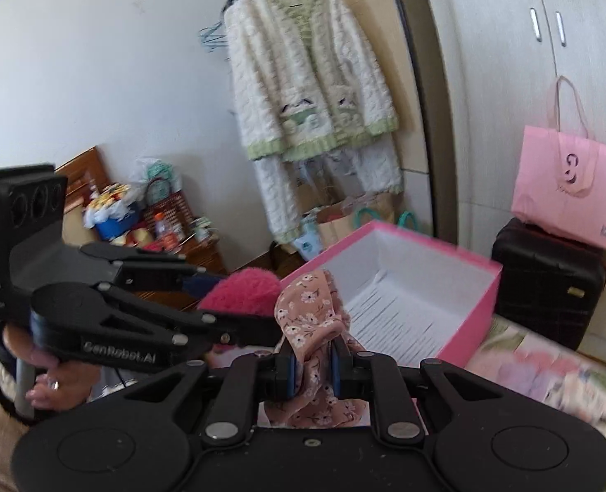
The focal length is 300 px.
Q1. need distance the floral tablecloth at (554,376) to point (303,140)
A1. 90.8 centimetres

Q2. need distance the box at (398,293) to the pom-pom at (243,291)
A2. 32.6 centimetres

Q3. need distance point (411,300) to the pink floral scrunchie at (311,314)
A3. 33.4 centimetres

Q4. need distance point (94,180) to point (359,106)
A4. 114.5 centimetres

